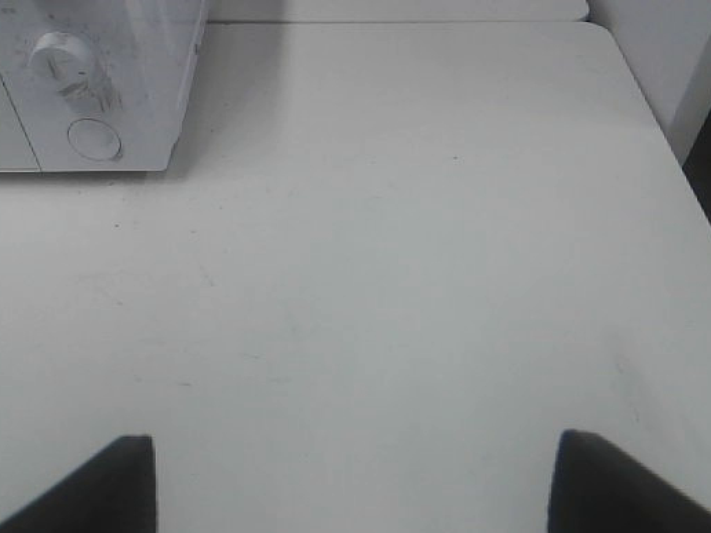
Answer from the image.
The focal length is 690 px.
<question>The round button at column 95, row 141 width, in m? Round it.</question>
<answer>0.03 m</answer>
<question>Give me the depth of the round button at column 95, row 141. (Unit: m) Round it.</question>
<answer>0.48 m</answer>
<question>How much is the distance from the round button at column 95, row 141 to the microwave at column 31, row 86, in m? Round it.</question>
<answer>0.05 m</answer>
<question>Range to the microwave, in m? Round it.</question>
<answer>0.45 m</answer>
